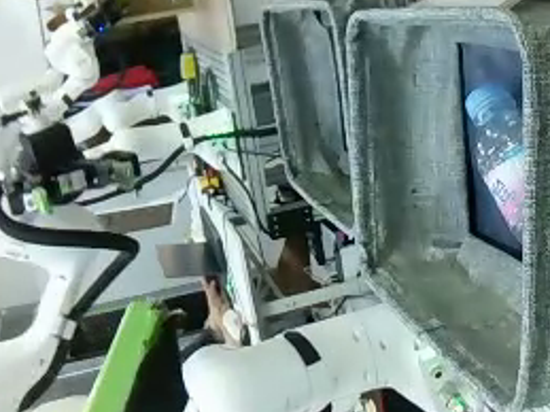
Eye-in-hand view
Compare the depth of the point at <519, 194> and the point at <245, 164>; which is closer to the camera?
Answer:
point at <519, 194>
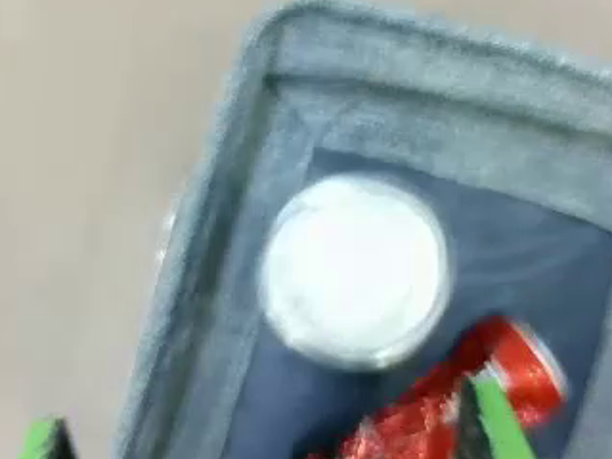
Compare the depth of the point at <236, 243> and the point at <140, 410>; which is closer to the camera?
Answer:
point at <140, 410>
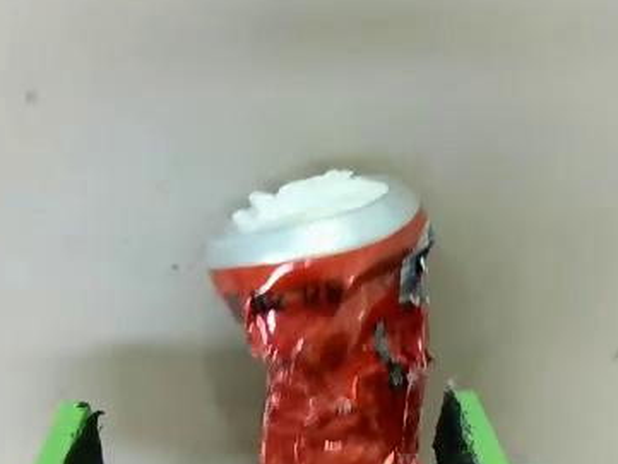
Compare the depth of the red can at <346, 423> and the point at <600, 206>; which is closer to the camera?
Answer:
red can at <346, 423>
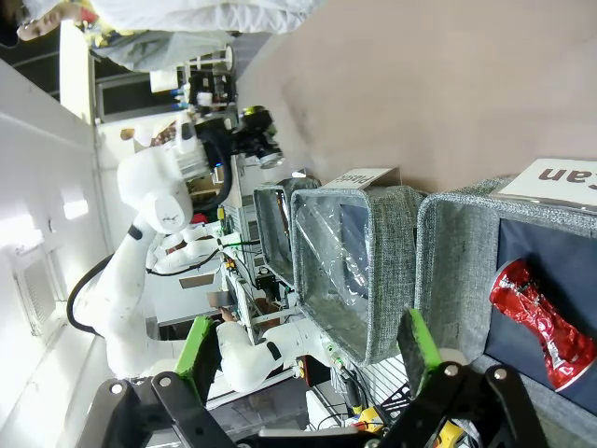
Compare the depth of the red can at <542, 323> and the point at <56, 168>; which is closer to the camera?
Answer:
red can at <542, 323>
